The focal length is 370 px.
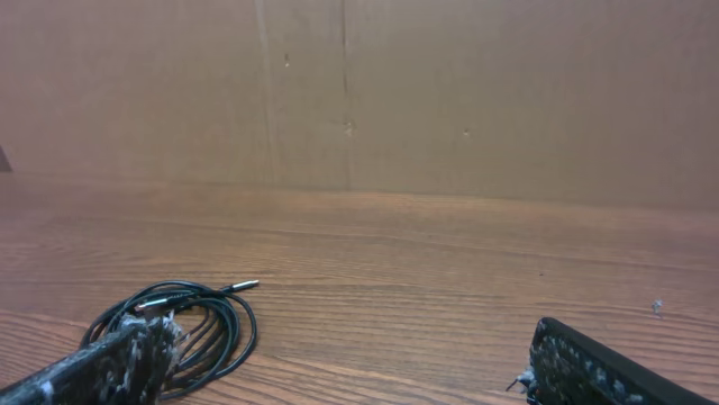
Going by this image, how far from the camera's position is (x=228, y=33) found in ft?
1.96

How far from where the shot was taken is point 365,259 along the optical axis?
1.495ft

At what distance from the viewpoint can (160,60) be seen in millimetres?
643

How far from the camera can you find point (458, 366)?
0.30 metres

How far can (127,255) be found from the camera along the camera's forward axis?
1.603ft

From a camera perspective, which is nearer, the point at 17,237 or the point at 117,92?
the point at 17,237

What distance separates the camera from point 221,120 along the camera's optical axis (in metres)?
0.66

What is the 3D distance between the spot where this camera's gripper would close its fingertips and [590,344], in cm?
5.3

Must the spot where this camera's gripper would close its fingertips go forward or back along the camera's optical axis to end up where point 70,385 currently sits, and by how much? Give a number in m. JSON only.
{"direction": "back", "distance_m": 0.034}

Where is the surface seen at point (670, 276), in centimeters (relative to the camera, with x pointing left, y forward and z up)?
(-34.4, 39.6, -8.3)

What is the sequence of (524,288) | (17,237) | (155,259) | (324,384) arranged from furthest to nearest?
(17,237) → (155,259) → (524,288) → (324,384)

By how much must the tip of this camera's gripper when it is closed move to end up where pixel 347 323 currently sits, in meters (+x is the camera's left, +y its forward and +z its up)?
(0.008, 0.261, -0.085)

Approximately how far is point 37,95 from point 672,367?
3.500 feet

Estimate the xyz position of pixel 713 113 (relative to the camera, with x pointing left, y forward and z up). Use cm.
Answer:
(-47.4, 48.0, 11.6)

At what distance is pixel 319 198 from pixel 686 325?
486mm

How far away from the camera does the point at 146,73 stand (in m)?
0.66

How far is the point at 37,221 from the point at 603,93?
900 mm

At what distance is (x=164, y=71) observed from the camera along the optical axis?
650 mm

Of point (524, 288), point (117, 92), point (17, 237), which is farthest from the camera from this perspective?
point (117, 92)

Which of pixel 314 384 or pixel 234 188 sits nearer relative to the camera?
pixel 314 384

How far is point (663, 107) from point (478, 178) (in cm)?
25.9

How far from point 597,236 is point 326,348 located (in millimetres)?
384

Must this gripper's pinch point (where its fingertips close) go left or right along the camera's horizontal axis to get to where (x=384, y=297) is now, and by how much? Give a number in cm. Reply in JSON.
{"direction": "right", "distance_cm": 3.0}

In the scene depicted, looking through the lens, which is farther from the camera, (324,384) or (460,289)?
(460,289)

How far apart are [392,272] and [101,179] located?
0.70 m

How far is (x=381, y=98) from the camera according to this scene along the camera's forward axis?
579 millimetres

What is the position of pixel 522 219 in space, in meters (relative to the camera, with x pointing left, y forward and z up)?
(-0.242, 0.527, -0.028)
